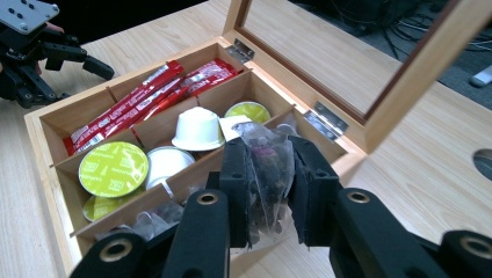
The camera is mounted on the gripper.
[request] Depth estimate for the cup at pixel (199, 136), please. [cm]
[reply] Roughly 23.5 centimetres
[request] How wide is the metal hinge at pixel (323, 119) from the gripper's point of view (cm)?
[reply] Roughly 2.1 centimetres
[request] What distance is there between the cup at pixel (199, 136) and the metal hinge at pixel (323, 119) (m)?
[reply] Roughly 0.116 metres
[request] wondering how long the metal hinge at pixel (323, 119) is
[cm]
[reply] Roughly 3.6 centimetres
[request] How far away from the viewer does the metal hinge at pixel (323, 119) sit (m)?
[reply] Roughly 0.234 metres
